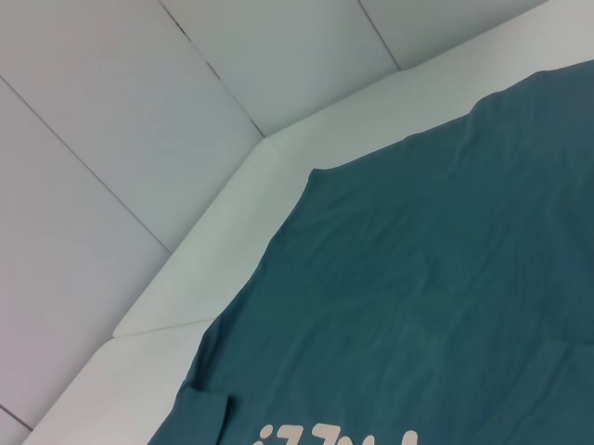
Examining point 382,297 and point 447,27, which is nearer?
point 382,297

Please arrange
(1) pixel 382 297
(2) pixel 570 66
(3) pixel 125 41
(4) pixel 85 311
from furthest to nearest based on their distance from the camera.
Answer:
(3) pixel 125 41, (4) pixel 85 311, (2) pixel 570 66, (1) pixel 382 297

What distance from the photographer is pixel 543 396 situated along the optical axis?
13.85 inches

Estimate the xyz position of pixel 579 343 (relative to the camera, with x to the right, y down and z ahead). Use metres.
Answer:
(0.177, 0.077, 0.364)

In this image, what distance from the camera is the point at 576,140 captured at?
532 mm

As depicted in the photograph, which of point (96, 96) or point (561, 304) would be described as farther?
point (96, 96)

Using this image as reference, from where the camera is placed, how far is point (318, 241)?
71.5 cm

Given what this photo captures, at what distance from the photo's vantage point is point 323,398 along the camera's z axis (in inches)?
18.96

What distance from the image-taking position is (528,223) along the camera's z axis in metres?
0.485

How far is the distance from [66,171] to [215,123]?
0.353m

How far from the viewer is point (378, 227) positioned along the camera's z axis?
2.112 ft

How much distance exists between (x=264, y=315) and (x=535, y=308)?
0.335m

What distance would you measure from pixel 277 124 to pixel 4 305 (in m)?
0.654

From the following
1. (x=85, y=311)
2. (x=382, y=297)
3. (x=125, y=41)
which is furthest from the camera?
(x=125, y=41)

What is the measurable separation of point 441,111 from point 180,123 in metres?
0.590

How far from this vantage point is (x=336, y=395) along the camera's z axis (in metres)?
0.474

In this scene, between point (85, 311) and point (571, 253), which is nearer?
point (571, 253)

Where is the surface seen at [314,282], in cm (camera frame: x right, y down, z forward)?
(1.3, 6.7, 64.3)

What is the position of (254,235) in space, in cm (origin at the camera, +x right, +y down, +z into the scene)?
(-7.6, 1.7, 88.4)

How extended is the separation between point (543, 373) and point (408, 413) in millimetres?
99

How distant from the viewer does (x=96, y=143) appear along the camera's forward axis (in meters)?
1.030

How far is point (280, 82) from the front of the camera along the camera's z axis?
1169mm

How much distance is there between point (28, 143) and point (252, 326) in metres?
0.555
